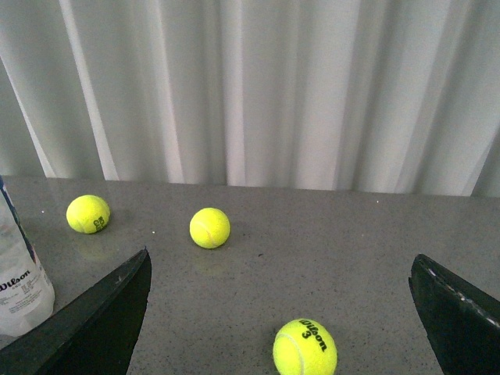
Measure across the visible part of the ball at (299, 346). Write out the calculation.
Physical span ≈ 6.4 cm
Opposite edges: (273, 346), (335, 346)
Apparent span = 335 - 273 = 62 px
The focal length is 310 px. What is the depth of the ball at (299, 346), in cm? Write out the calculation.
Depth = focal length · physical span / apparent span = 310 · 6.4 / 62 = 32.0 cm
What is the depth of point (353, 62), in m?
0.57
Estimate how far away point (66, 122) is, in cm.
68.9
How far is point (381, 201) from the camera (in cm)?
68.8
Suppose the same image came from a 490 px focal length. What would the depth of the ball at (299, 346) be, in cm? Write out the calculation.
Depth = focal length · physical span / apparent span = 490 · 6.4 / 62 = 50.6 cm
